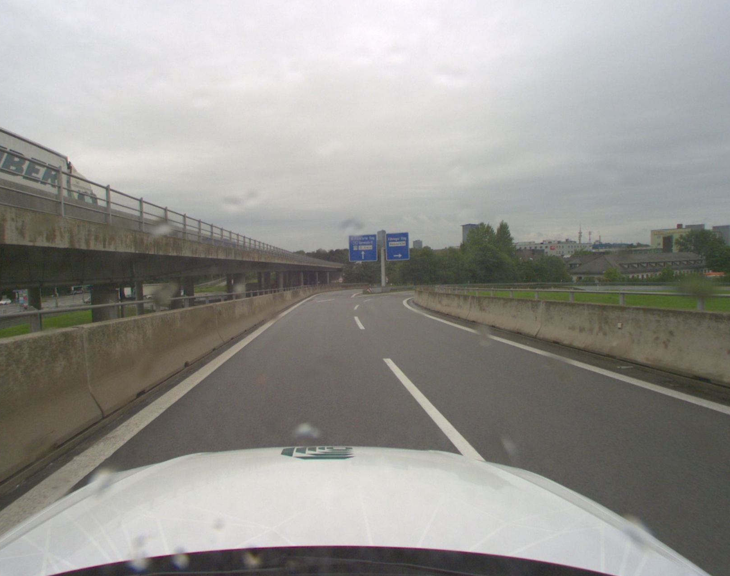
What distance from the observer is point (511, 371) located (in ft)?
26.1

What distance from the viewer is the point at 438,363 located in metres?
8.44

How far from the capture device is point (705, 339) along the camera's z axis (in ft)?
24.0

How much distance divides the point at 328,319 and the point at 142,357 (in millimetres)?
12661

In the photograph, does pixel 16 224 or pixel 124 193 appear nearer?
pixel 16 224

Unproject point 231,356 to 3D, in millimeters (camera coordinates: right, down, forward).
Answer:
(-2885, 1451, 9062)

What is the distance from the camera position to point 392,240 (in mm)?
71045

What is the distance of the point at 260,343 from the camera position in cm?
1104

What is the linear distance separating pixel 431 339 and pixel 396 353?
275 centimetres

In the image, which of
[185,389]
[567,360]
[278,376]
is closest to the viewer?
[185,389]

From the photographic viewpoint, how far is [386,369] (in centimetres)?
782

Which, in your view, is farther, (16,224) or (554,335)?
(554,335)

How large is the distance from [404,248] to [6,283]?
6294 centimetres

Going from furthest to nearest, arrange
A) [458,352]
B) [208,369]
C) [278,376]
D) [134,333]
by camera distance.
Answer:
[458,352], [208,369], [278,376], [134,333]

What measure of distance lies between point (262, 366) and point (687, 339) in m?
7.00

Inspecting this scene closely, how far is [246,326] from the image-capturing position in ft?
45.1

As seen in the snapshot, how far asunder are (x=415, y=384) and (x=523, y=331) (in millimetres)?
7157

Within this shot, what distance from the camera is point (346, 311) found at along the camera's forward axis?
24.8 m

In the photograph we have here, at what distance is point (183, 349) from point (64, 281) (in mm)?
7638

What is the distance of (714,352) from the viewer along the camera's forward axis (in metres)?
7.13

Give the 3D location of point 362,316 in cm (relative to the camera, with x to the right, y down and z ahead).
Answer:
(-22, 131, 2062)

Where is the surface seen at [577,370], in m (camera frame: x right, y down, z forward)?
(3.64, 1.41, 8.17)
